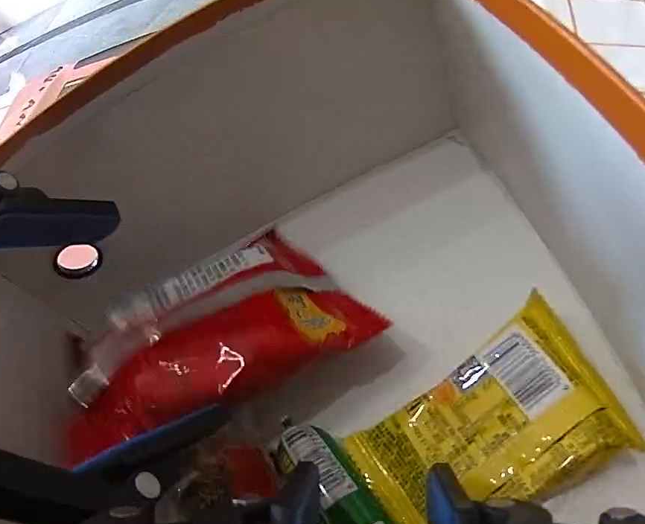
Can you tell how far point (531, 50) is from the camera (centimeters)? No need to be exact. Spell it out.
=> thirteen centimetres
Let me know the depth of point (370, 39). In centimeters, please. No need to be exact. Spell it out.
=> twenty centimetres
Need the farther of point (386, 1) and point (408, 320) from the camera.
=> point (408, 320)
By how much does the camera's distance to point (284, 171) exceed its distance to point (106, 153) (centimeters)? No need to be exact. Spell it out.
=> four centimetres
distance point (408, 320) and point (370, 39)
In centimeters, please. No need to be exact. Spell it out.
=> eleven centimetres
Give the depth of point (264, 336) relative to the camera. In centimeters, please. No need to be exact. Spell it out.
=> nineteen centimetres
